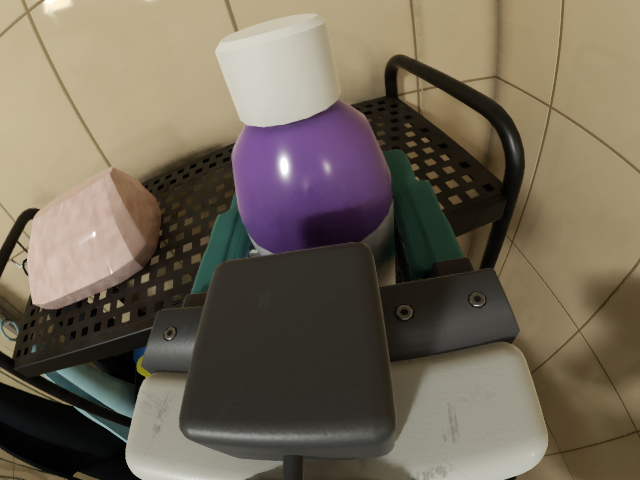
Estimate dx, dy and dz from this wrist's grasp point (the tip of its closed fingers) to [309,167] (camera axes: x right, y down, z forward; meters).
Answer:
(-0.005, 0.009, -0.076)

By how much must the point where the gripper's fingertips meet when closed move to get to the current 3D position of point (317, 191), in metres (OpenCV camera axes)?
(-0.003, 0.015, -0.073)

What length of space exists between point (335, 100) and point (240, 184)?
37mm

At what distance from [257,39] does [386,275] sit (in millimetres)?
96

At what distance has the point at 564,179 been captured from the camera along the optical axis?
0.400 metres

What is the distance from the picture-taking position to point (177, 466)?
49mm

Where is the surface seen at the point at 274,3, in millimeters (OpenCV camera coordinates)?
(-57, -299, 314)

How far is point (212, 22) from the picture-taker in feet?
1.015

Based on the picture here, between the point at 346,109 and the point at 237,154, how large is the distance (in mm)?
35

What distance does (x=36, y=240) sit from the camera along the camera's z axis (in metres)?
0.239

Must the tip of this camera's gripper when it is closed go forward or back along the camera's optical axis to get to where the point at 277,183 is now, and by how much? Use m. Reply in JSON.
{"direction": "back", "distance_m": 0.074}

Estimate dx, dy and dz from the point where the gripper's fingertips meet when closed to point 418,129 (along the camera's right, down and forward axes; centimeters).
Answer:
(11.5, -10.4, 18.9)

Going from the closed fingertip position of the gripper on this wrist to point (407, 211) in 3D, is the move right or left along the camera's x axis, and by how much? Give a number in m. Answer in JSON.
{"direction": "right", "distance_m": 0.029}

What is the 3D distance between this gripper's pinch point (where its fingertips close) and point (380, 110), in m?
0.329

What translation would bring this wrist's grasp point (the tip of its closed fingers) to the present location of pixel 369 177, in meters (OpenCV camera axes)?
(0.012, 0.010, -0.067)

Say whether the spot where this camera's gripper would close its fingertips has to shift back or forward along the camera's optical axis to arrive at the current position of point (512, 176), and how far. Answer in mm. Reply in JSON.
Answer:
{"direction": "forward", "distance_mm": 73}

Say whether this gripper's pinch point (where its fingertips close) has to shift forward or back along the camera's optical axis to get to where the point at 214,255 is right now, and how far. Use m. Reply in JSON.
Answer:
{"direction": "back", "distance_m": 0.046}

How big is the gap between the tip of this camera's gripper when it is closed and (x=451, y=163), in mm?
196

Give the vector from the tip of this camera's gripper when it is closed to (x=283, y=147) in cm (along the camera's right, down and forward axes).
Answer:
(-1.2, 0.3, -7.6)

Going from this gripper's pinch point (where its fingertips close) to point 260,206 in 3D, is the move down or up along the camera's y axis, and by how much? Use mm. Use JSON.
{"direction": "down", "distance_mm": 18}
